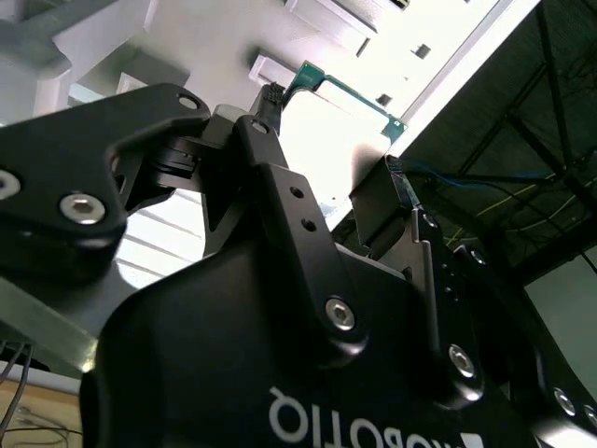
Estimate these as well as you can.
Q: Distance, point 28,49 to point 529,232 (cm)? Just the number.
A: 167.3
Q: Work out whether point 59,54 or point 529,232 is the more distant one.
A: point 529,232
Q: Estimate the distance between the camera and point 492,269. In cm, please. Just the number.
A: 12.2
